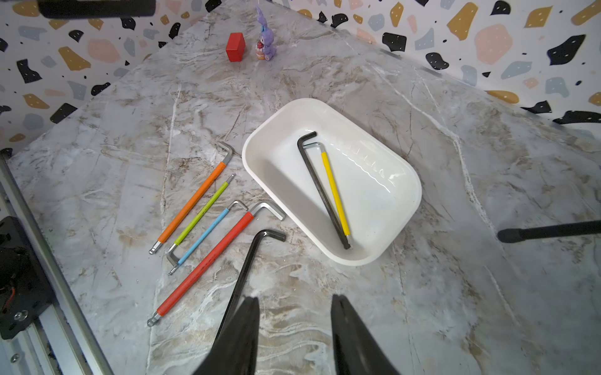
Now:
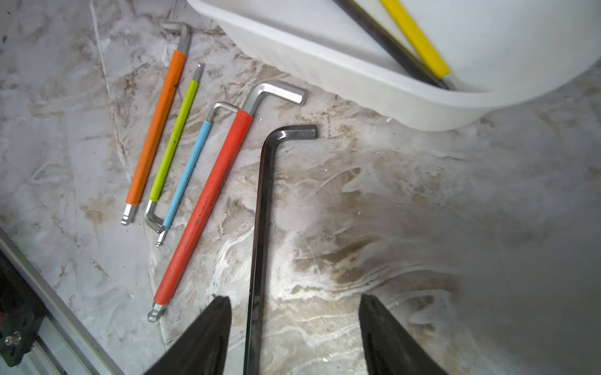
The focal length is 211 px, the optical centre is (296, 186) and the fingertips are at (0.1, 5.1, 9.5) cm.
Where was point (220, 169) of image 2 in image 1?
[227, 240]
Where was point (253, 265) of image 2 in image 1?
[229, 303]
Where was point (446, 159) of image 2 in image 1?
[341, 274]
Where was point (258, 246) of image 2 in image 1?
[236, 293]
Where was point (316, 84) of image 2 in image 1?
[291, 215]
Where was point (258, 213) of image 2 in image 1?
[241, 273]
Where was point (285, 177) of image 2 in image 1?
[261, 257]
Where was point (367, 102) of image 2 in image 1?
[310, 237]
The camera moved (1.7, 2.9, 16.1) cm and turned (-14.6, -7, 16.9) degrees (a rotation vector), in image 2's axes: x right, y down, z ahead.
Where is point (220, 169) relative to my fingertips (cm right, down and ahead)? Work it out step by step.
Match in image 1: (227, 240)
Lens distortion: small
With the camera's turn undone = (227, 240) rotated by (14.6, 7, -16.9) degrees = (266, 198)
Parallax in x = 266 - 220 = 46 px
Pixels from centre = 266 - 296 = -30 px
Depth = (focal length · move right - pixels from centre · move ahead) / parallax = (211 · 1.7 - (-30) · 16.1) / 46 = (358.7 - (-483)) / 46 = 841.7 / 46 = 18.3 cm
Right of the camera = (x - centre x) · depth / focal length = (220 - 296) · 18.3 / 211 = -6.6 cm
Down from the camera = (y - centre y) · depth / focal length = (169 - 186) · 18.3 / 211 = -1.5 cm
Offset = (right, down, depth) - fingertips = (-6.6, -1.5, 18.3) - (0.1, 5.1, 9.5) = (-6.7, -6.6, 8.8) cm
Is that point where the fingertips would close? no
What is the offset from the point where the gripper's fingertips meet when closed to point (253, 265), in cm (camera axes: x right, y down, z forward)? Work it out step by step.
Match in image 1: (229, 303)
Lens distortion: small, but non-square pixels can throw off triangulation
Depth by eye ≈ 17.3 cm
Right of the camera ≈ -3.5 cm
Down from the camera ≈ 6.0 cm
Offset = (right, down, depth) - fingertips = (-3.5, 6.0, 17.3) - (0.1, 5.1, 9.5) = (-3.6, 0.9, 7.8) cm
Is that point where the fingertips would close? no
